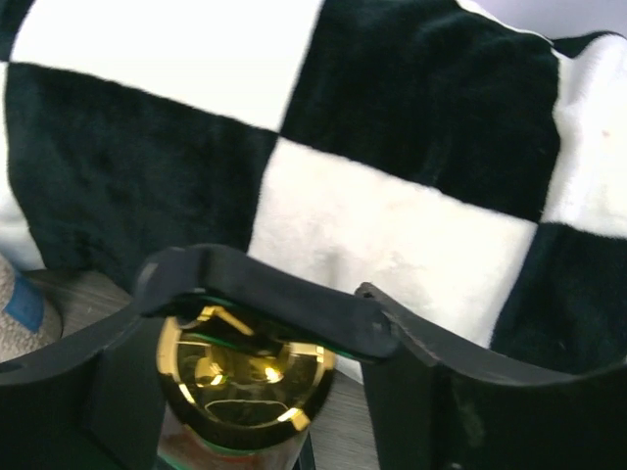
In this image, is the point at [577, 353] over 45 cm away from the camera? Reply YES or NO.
NO.
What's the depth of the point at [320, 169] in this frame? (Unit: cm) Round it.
Measured from the camera, the point at [320, 169] is 21 cm away.
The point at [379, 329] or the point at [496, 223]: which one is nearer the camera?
Weighing the point at [379, 329] against the point at [496, 223] for camera distance, the nearer is the point at [379, 329].
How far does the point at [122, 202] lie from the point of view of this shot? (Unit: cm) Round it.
In camera coordinates, the point at [122, 202] has a depth of 23 cm.
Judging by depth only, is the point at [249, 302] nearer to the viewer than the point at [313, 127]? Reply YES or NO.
YES.
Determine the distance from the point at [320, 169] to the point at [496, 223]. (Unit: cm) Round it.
A straight line from the point at [320, 169] to the point at [496, 223] would be 9 cm long.
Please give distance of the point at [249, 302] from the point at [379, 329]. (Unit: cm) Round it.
Going straight from the point at [249, 302] to the point at [379, 329] covers 3 cm.
